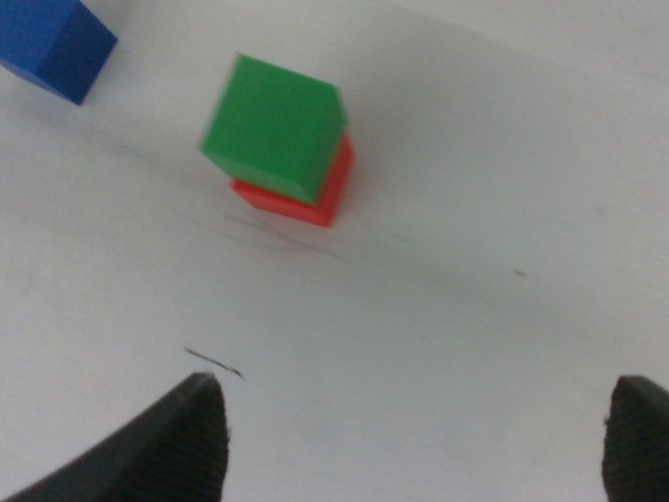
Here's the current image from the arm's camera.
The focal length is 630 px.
Q: Determine how far the end effector tips are from the blue cube @ (49, 41). Give it in millimetres. Roughly is fine.
A: 360 mm
Q: In the wrist camera image, what side-to-side and up-down translation aligns the tool tip with the green cube @ (278, 124)? Give it in millimetres. Roughly is fine.
A: Left by 58 mm, then up by 22 mm
Q: What's the depth of the thin dark scratch @ (188, 349) in this frame? Give it in millimetres. Roughly is fine.
A: 390 mm
Q: How far does the hand need to go straight ahead to be even with the green cube @ (278, 124)? Give it in millimetres. Roughly is fine.
A: 205 mm
Q: Is the thin dark scratch @ (188, 349) on the left or right of the gripper as seen in the photo?
A: Left
